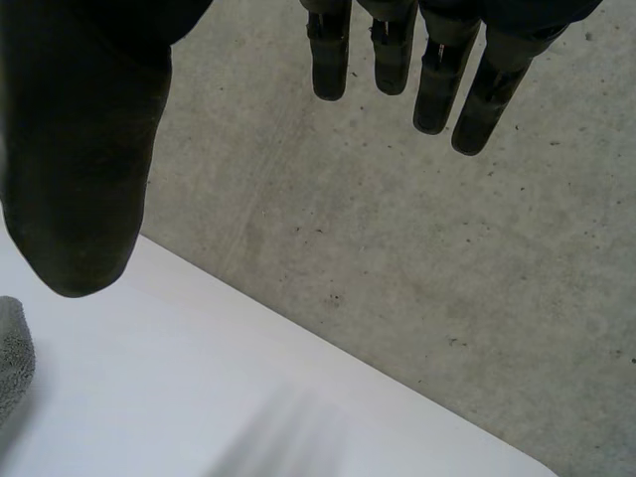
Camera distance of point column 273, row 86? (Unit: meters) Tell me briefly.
Approximately 0.675 meters.

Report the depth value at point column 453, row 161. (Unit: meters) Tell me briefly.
About 0.611 meters.

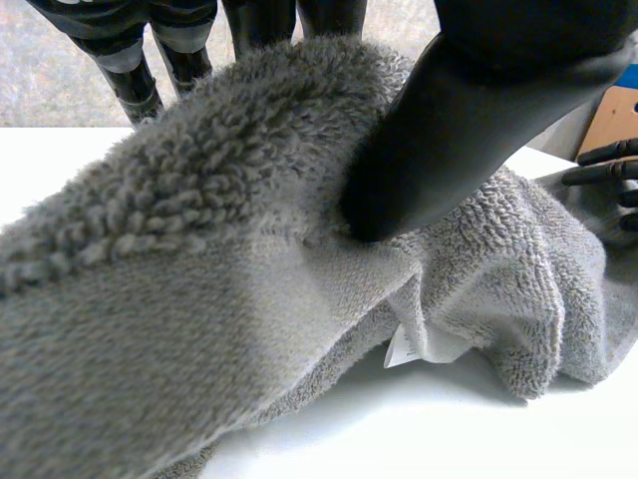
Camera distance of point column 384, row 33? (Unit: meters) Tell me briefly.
Approximately 0.785 meters.

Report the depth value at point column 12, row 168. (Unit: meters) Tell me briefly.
About 0.453 meters.

